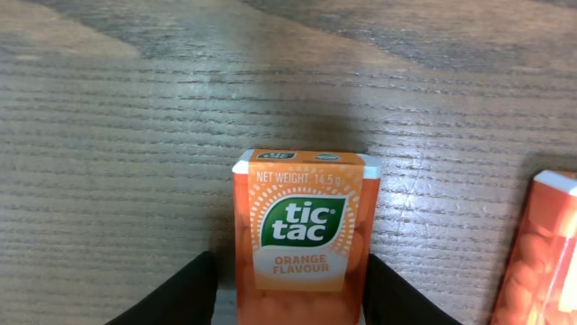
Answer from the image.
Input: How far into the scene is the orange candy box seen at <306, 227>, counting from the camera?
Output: 7.5cm.
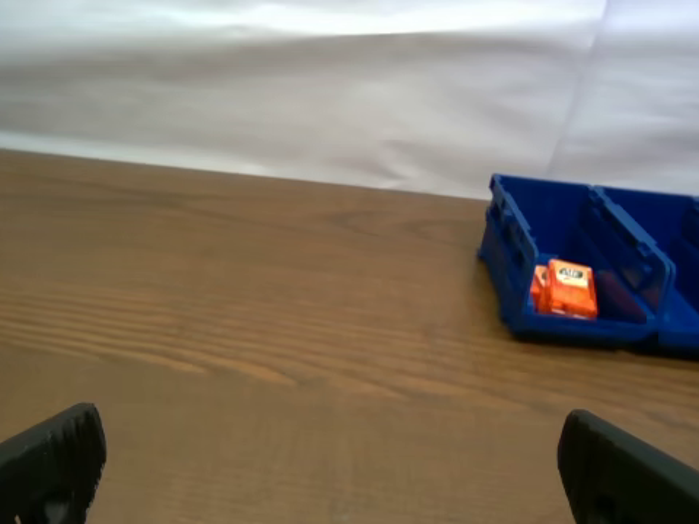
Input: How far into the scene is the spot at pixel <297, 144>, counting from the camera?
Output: 58.3cm.
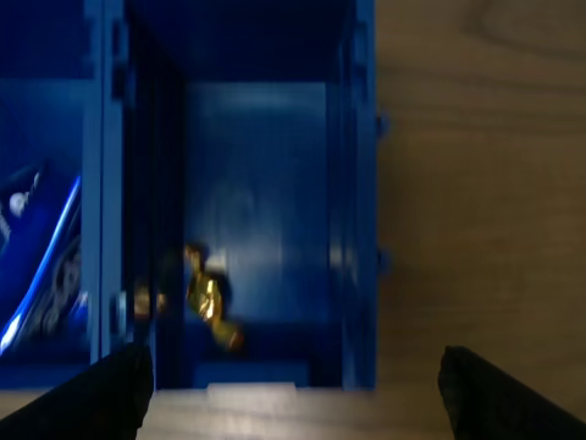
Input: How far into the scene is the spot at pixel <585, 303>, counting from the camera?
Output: 23.6cm.
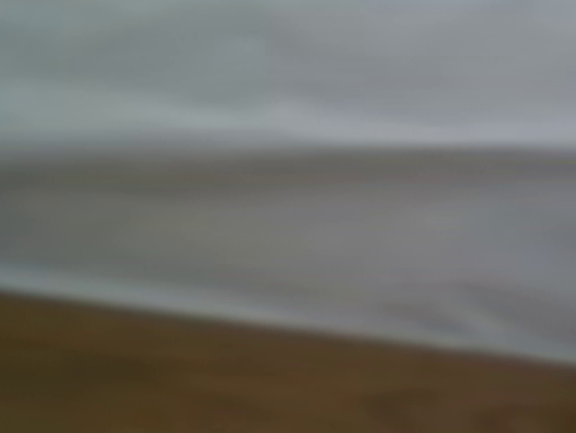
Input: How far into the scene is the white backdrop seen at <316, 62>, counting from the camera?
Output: 59.2cm.
